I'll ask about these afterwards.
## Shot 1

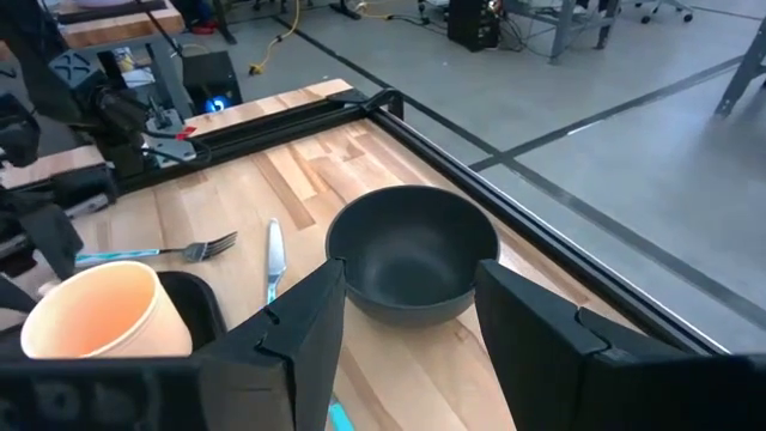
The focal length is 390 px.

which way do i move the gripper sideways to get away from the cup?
right
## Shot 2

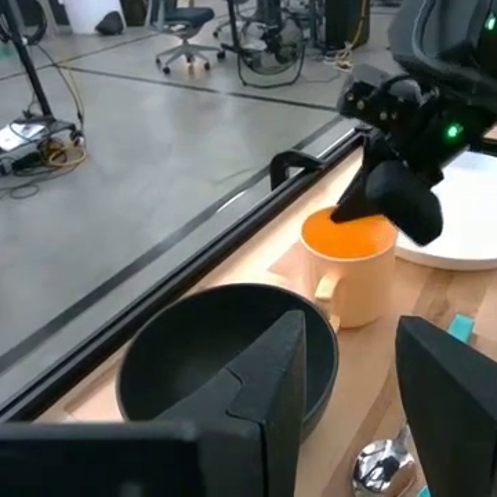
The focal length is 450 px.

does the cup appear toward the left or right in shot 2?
right
